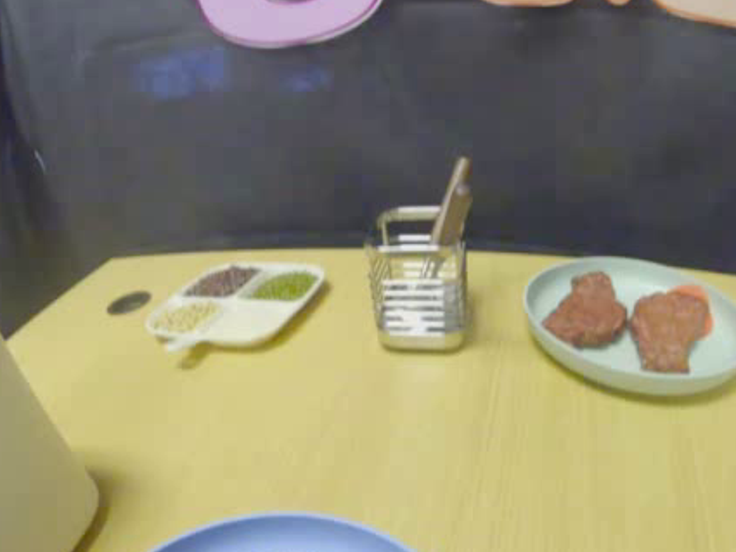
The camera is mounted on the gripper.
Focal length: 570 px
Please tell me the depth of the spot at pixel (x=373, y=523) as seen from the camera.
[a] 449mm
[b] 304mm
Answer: b
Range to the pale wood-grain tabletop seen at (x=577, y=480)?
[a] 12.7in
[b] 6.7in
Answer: a
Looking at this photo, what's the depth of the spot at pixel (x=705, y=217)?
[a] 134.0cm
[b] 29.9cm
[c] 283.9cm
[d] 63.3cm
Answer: d
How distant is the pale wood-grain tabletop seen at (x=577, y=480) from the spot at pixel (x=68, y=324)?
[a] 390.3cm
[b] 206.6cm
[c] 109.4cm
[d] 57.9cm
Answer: d
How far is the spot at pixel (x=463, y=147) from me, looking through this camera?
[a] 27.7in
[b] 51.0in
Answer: a
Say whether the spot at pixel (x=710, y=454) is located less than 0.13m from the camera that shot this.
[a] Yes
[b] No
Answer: b
